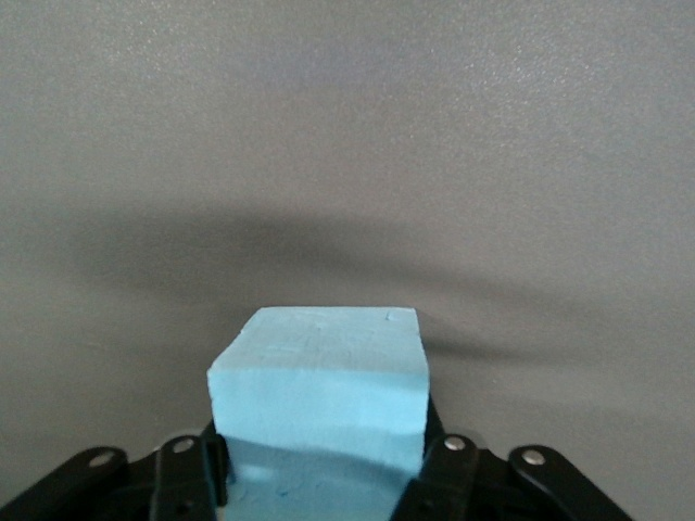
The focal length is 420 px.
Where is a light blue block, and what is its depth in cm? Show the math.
Pixel: (319, 390)
Endpoints: (213, 414), (426, 414)
Span in pixels = 426 − 213 = 213 px
Actual span ≈ 6.2 cm
Depth = focal length × actual span / span in pixels = 420 × 6.2 / 213 = 12.2 cm
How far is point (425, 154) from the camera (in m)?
0.15
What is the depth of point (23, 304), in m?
0.18
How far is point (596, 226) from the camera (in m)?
0.16
